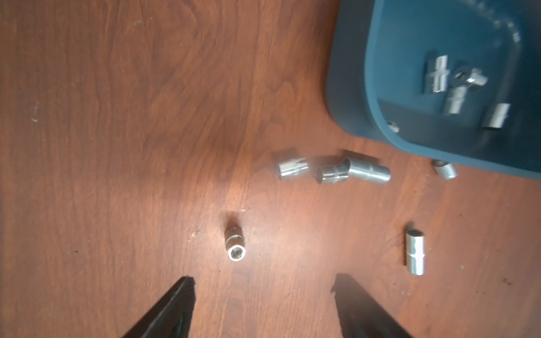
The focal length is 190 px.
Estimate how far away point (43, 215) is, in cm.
13.9
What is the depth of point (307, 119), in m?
0.173
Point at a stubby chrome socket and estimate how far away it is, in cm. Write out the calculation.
Pixel: (414, 235)
Endpoints: (414, 229), (415, 274)
Size in pixels = sqrt((415 - 414)^2 + (274 - 229)^2) = 45 px
Physical size ≈ 5.1 cm
Depth = focal length * physical size / size in pixels = 190 * 5.1 / 45 = 21.5 cm
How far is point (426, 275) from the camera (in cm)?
24.6
